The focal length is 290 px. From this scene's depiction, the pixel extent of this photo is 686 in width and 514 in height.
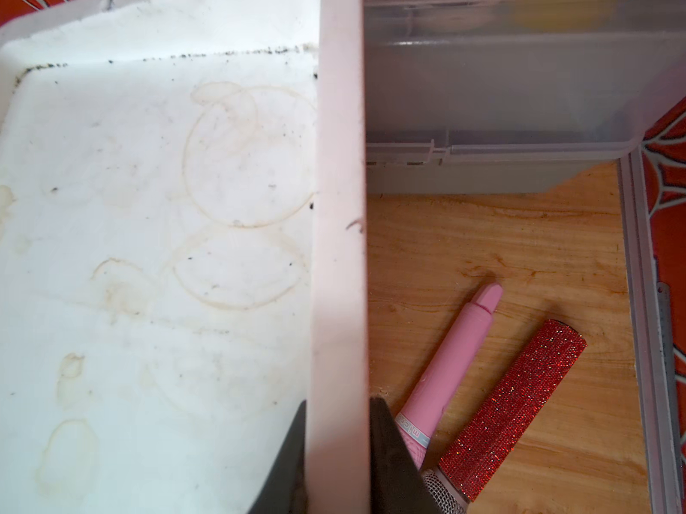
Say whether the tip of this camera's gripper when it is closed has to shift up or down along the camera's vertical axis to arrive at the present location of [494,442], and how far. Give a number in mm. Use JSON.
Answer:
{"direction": "down", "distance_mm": 114}

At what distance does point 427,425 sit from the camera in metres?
0.284

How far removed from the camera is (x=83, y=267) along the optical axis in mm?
118

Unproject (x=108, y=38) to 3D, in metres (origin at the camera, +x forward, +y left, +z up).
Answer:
(0.134, 0.110, 0.096)

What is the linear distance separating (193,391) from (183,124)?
0.344 feet

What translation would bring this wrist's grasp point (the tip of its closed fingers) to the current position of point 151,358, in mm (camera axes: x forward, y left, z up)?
(10, 71, 14)

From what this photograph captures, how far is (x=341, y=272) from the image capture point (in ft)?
0.237

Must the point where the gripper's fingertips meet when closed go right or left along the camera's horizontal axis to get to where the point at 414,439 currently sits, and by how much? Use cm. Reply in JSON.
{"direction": "right", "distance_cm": 6.7}

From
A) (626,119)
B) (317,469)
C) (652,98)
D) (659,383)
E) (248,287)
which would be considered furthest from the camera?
(659,383)

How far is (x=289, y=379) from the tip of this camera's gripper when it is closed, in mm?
22

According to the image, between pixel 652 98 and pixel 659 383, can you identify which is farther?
pixel 659 383

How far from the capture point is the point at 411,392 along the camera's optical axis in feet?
1.058

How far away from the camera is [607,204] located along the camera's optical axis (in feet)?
1.142

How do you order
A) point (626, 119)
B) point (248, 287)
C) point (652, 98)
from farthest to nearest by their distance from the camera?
point (626, 119)
point (652, 98)
point (248, 287)

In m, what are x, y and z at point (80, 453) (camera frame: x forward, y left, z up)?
(0.102, 0.091, -0.064)

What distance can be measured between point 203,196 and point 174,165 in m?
0.021

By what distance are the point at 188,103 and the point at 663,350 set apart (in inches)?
20.47

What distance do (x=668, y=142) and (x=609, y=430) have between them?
35.1 cm

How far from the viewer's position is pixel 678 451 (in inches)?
12.57

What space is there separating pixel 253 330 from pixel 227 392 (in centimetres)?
2.1

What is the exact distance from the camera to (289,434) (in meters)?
0.077

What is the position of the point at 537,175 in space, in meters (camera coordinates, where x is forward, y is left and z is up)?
(0.302, -0.205, 0.080)

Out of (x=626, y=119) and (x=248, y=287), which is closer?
(x=248, y=287)

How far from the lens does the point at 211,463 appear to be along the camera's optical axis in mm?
97

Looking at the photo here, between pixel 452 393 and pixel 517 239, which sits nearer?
pixel 452 393

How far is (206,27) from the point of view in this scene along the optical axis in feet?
0.417

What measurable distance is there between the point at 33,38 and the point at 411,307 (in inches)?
13.52
